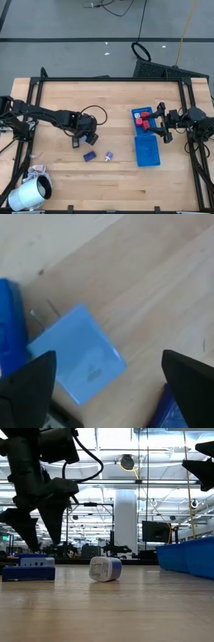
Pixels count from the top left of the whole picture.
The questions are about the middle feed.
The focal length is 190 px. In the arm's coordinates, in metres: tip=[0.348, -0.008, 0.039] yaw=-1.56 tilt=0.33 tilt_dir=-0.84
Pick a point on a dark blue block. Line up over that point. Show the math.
Dark blue block: at (3, 333)
Where the gripper would land: (100, 350)
Error right in the image ≈ -0.057 m
Error up in the image ≈ 0.015 m
Image right, in the arm's axes = (cos(yaw), sin(yaw)) = (cos(-1.56), sin(-1.56)) = (0.011, -1.000)
Image up, in the arm's axes = (-sin(yaw), cos(yaw)) = (1.000, 0.011)
Move = error right × image right + error up × image up = -0.057 × (0.011, -1.000) + 0.015 × (1.000, 0.011) = (0.014, 0.057) m
Target = tip + move = (0.348, -0.008) + (0.014, 0.057) = (0.362, 0.049) m
Distance to move = √(0.014² + 0.057²) = 0.059 m
Lined up before moving (within 0.02 m)? 0.059 ≥ 0.02, so no
